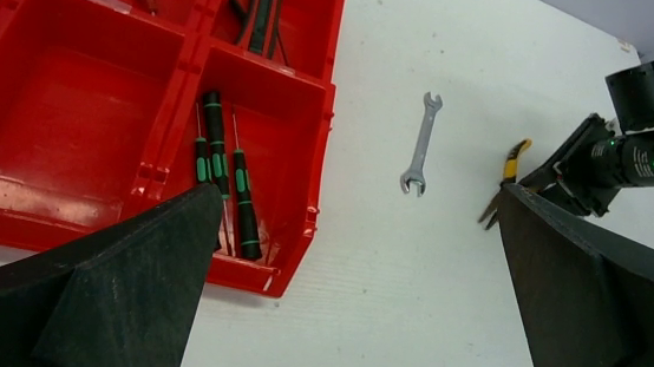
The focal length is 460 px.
the red tray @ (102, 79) side relative to gripper (left/right) ... left
the red tray depth along approach from the fingertips ... 20.1 centimetres
required lateral move for the broader wrench ... right
the green-handled screwdriver @ (246, 209) lateral offset relative to the gripper ... left: 10.4 centimetres
remaining gripper advance to the green-handled screwdriver @ (246, 209) ... 12.0 centimetres
gripper advance to level with the broader wrench ... 21.4 centimetres
